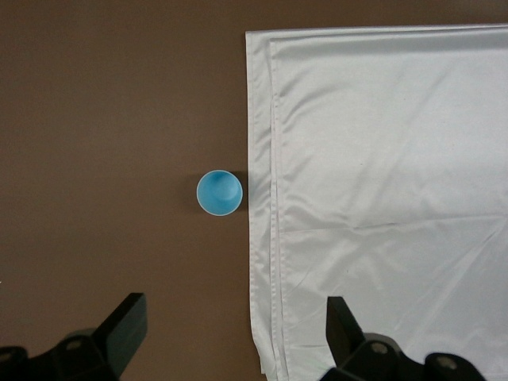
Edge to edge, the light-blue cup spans 8.5 centimetres.
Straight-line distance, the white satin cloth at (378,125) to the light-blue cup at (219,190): 32.4 centimetres.
